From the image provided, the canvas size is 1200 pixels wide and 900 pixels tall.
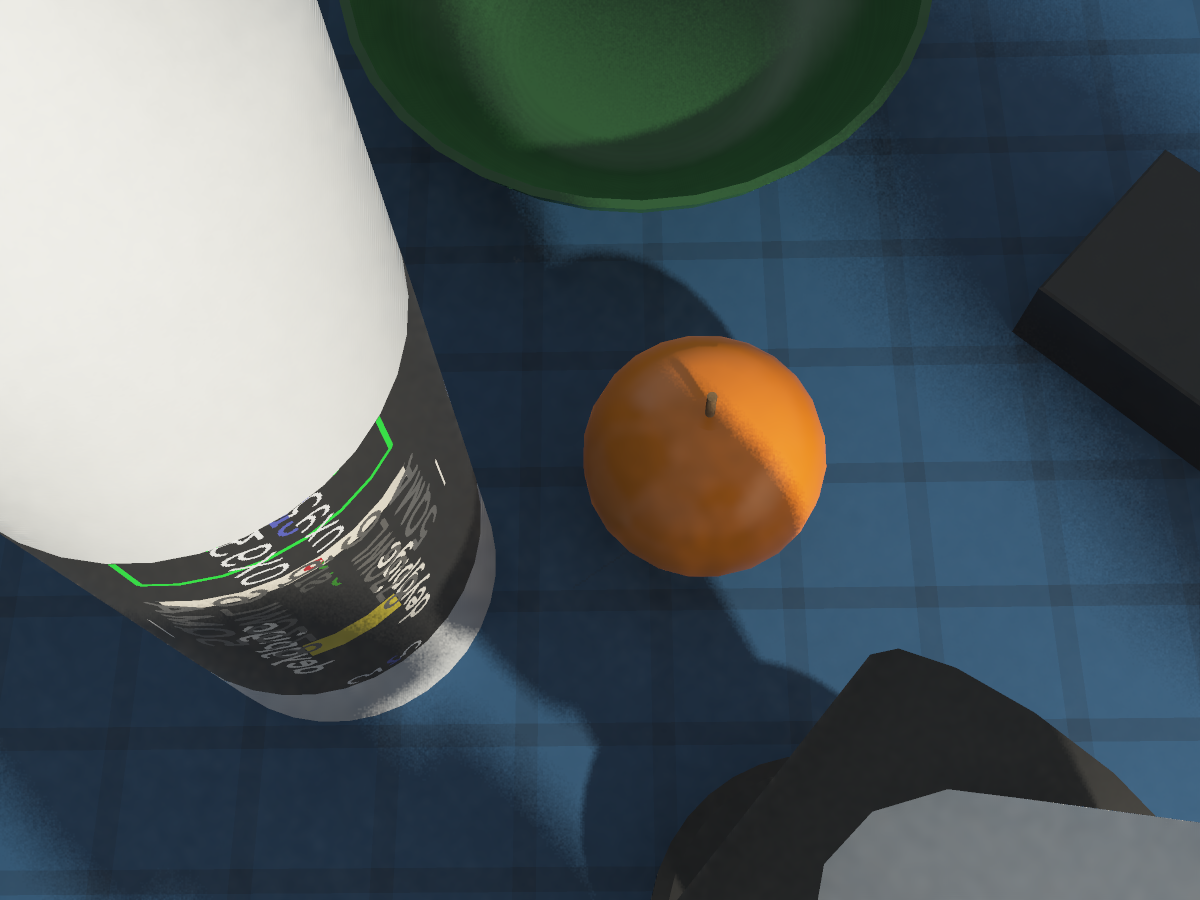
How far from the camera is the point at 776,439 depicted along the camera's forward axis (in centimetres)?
32.0

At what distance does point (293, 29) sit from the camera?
15.0 centimetres

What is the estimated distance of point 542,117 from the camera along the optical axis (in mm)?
418

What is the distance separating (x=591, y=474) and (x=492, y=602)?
0.05 m

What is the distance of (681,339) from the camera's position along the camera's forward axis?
1.117 ft

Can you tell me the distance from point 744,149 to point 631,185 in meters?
0.04

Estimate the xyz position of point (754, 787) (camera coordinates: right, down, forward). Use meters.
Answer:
(0.037, 0.081, 0.310)

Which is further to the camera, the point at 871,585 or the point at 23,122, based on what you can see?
the point at 871,585

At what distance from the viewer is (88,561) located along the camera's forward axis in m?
0.21

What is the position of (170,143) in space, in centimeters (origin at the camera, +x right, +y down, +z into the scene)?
(-4.6, -3.3, 13.7)

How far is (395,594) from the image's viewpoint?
10.94 inches

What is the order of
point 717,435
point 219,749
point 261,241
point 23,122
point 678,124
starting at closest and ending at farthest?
point 23,122 < point 261,241 < point 717,435 < point 219,749 < point 678,124

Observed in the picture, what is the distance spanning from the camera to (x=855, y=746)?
0.686 feet

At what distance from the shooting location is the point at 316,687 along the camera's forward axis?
31.0cm

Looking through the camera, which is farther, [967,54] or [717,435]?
[967,54]

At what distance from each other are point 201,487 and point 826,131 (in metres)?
0.25

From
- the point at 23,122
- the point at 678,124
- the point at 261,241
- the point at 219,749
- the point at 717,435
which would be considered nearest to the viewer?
the point at 23,122

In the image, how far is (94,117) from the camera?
5.15 inches

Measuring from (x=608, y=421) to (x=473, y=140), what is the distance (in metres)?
0.12

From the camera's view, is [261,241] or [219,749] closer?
[261,241]

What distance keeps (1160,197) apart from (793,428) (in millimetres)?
142

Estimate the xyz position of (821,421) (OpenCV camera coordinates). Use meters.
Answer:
(0.066, -0.008, 0.382)

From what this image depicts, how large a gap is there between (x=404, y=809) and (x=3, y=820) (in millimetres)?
108
